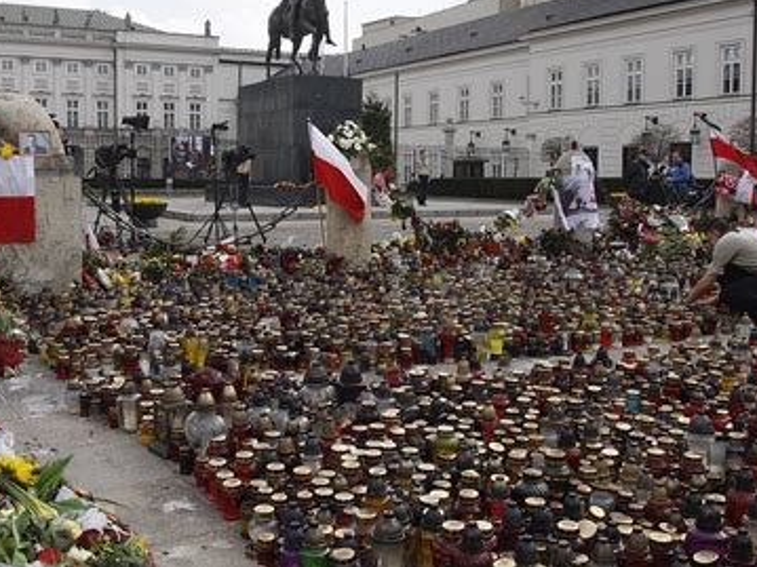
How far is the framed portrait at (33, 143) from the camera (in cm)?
903.1
